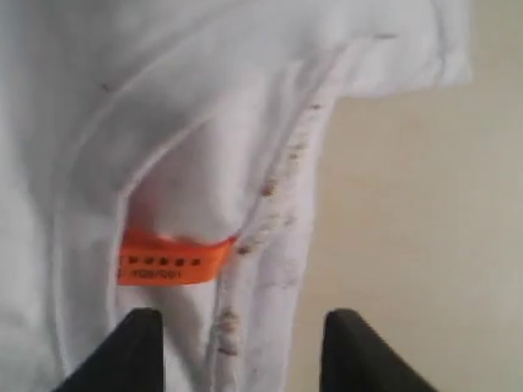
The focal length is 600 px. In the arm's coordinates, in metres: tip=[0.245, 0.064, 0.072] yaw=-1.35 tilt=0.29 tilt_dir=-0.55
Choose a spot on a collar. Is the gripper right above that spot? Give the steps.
Collar: pixel (275, 189)
Going straight down, the gripper lands at: (188, 250)
Offset right in the picture ≈ 0.030 m
Offset up in the picture ≈ 0.018 m
Picture right, in the arm's axes = (cos(yaw), sin(yaw)) = (cos(-1.35), sin(-1.35)) = (0.219, -0.976)
Picture up, in the arm's axes = (-sin(yaw), cos(yaw)) = (0.976, 0.219)
Move = offset right × picture right + offset up × picture up = 0.030 × (0.219, -0.976) + 0.018 × (0.976, 0.219) = (0.024, -0.025) m
New position = tip + move = (0.245, 0.064) + (0.024, -0.025) = (0.269, 0.039) m
Distance to move = √(0.024² + (-0.025)²) = 0.035 m
Lined up (within 0.02 m)? 0.035 ≥ 0.02, so no
